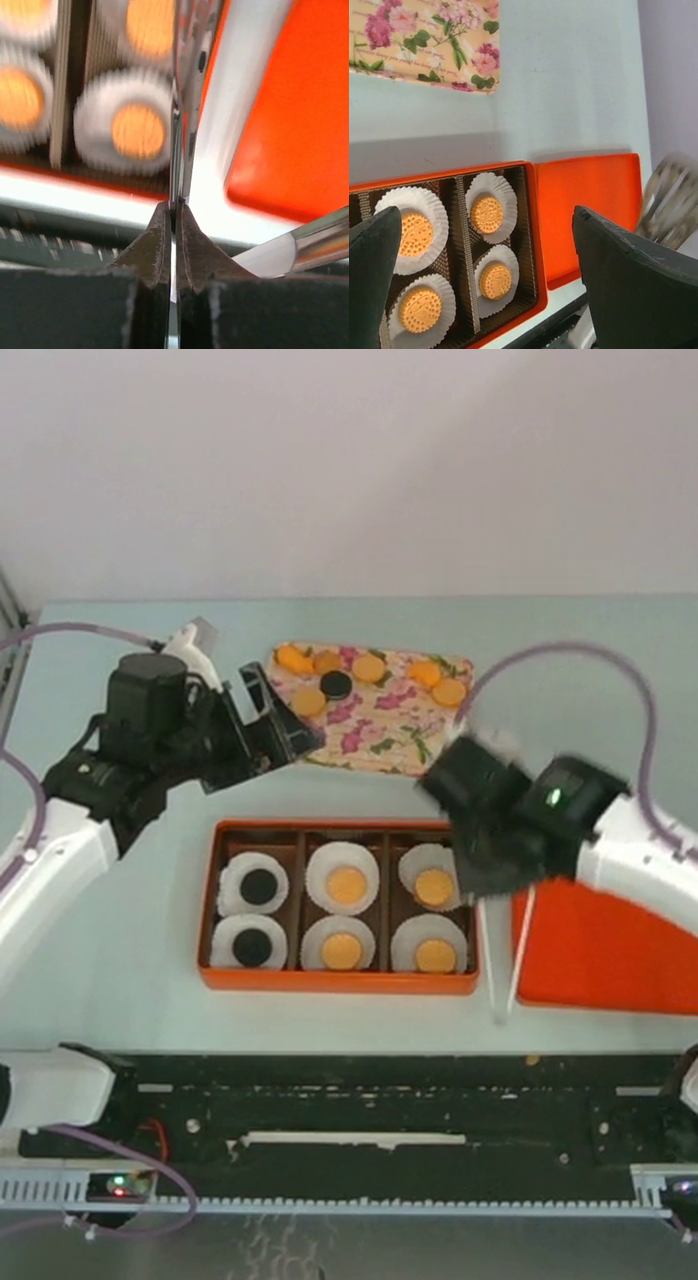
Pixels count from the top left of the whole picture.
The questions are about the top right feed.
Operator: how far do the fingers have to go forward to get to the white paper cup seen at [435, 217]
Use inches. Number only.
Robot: 4.5
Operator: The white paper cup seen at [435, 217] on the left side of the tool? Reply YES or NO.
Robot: YES
